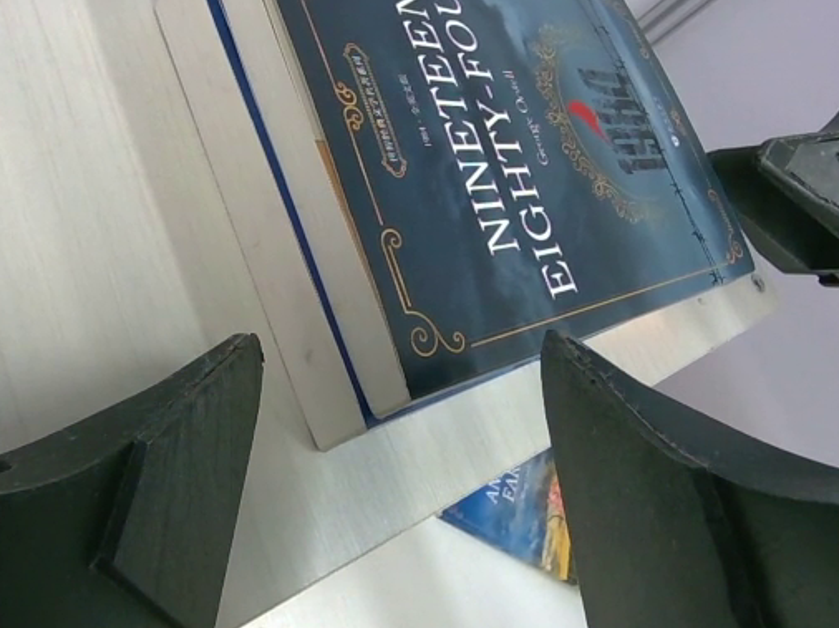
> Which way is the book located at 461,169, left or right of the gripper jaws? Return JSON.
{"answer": "right"}
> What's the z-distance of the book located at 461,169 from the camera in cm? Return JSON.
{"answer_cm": 18.3}
